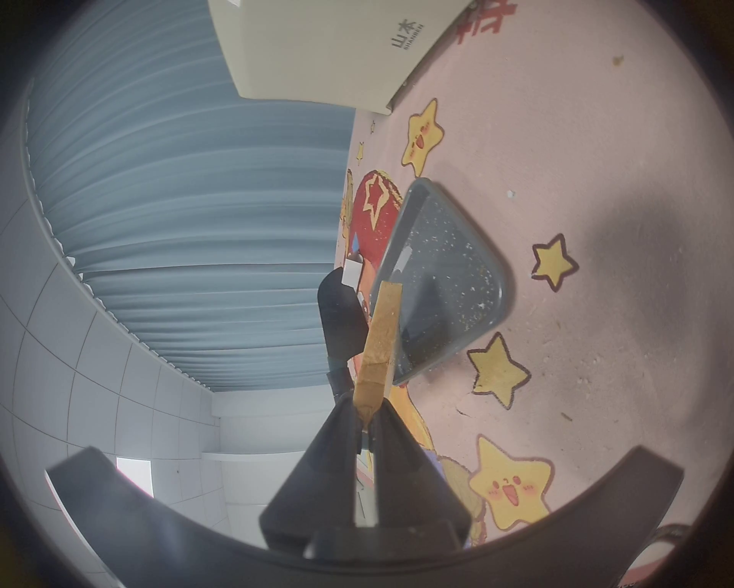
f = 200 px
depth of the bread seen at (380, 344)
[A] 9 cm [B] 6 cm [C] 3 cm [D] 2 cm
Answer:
A
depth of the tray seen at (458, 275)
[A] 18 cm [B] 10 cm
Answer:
B
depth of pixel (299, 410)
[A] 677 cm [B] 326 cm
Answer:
B
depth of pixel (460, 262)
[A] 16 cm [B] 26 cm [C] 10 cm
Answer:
C
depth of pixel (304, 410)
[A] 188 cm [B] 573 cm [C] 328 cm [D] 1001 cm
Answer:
C
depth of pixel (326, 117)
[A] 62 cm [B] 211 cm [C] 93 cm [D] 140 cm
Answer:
A
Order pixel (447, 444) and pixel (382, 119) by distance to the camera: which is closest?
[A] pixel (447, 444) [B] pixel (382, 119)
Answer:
A
